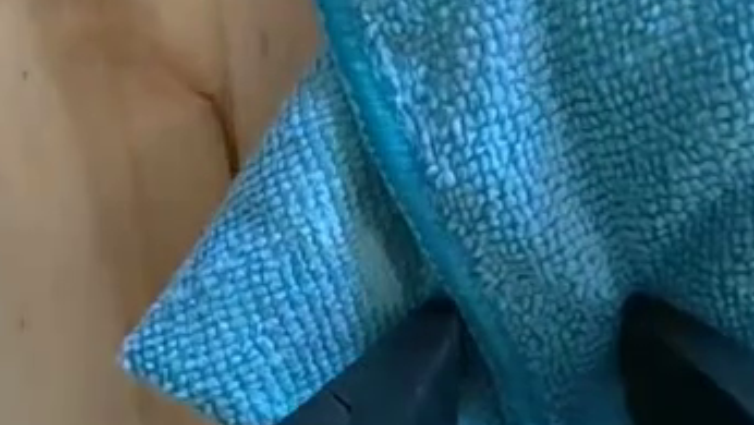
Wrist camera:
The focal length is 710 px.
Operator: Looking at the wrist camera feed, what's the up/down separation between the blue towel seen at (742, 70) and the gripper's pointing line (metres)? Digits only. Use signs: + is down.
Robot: -0.040
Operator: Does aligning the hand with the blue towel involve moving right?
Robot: Yes.
